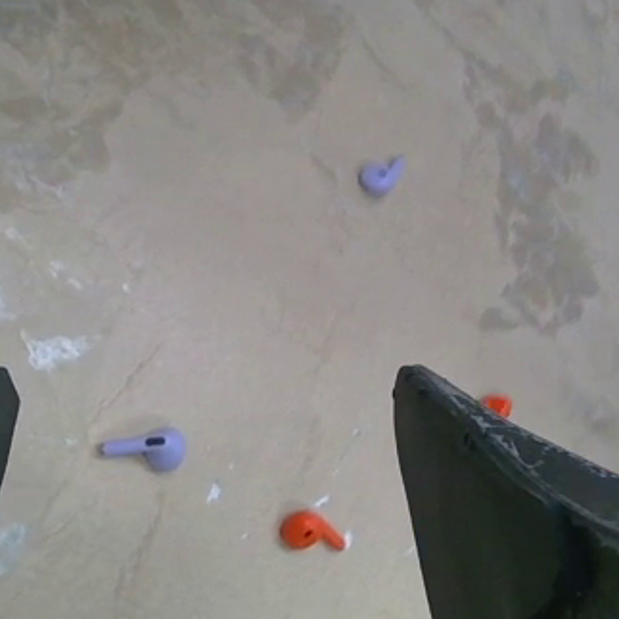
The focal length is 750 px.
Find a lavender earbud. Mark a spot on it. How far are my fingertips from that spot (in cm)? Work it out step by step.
Where the fingertips would meet: at (196, 387), depth ≈ 14.8 cm
Lavender earbud: at (161, 447), depth ≈ 28.1 cm
Ahead = object depth - fingertip depth = 28.1 - 14.8 = 13.3 cm
Right of the fingertips ≈ -2.0 cm
Down from the fingertips ≈ 4.5 cm
Distance = √(ahead² + right² + down²) = √(13.3² + (-2.0)² + 4.5²) = 14.2 cm
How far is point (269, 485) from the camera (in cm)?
31.6
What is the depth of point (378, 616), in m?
0.331
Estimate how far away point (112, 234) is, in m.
0.304
